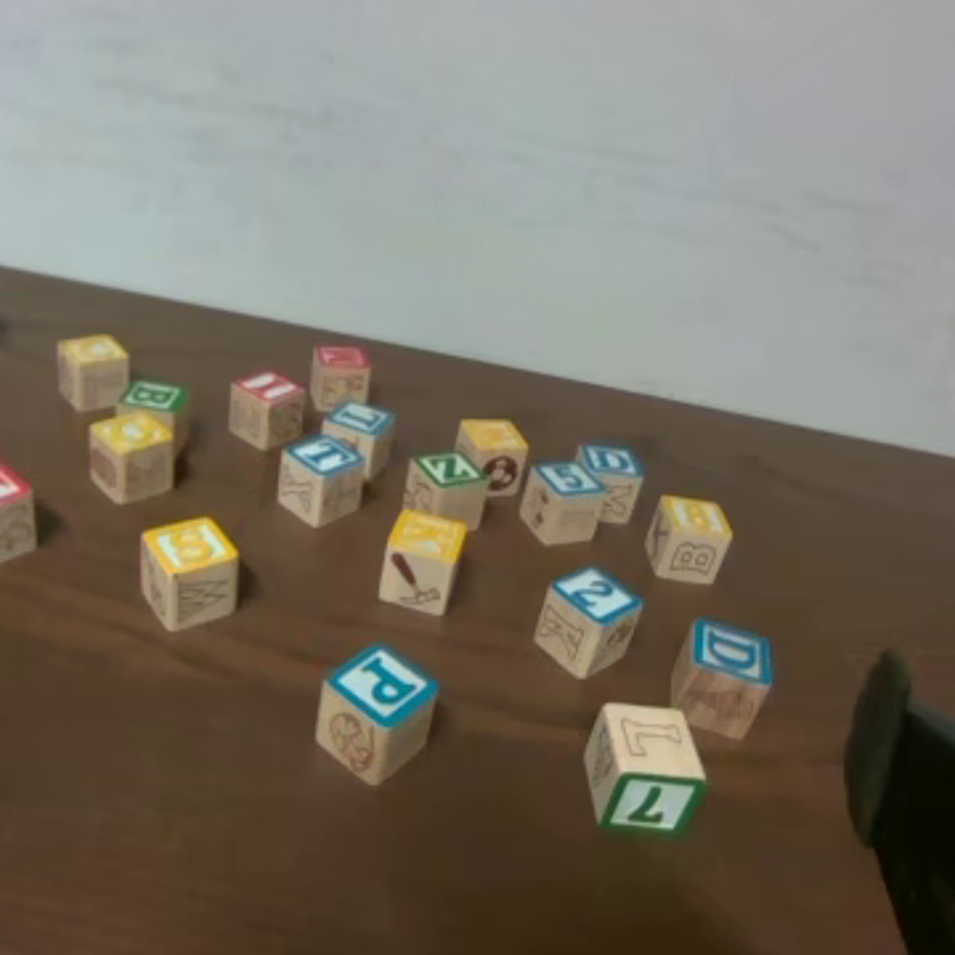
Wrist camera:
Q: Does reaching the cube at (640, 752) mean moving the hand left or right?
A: Right, judging by the image.
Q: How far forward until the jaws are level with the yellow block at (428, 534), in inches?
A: 10 inches more.
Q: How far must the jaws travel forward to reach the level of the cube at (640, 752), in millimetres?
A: 153 millimetres in the pointing direction.
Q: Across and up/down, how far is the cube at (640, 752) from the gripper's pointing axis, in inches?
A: It's 3 inches right and 5 inches down in the gripper's frame.
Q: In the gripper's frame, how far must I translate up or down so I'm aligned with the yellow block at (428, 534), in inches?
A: You'd move 4 inches down.
